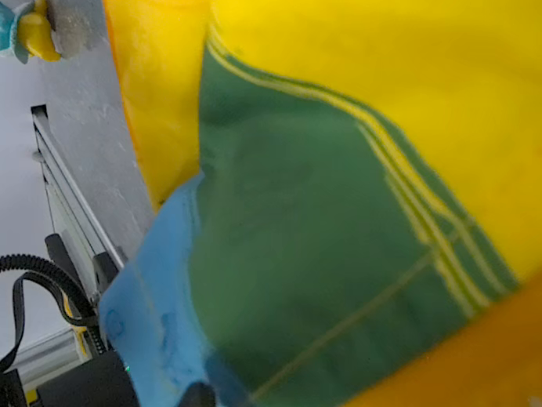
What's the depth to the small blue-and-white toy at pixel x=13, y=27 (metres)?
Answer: 0.334 metres, roughly.
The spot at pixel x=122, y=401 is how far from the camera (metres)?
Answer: Its depth is about 0.318 metres.
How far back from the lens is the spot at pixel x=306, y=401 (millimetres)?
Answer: It's 97 millimetres away.
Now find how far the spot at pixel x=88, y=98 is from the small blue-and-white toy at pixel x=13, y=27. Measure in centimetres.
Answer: Around 7.4 centimetres.
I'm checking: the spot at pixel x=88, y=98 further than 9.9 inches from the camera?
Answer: yep
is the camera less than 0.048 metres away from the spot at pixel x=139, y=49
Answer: nope
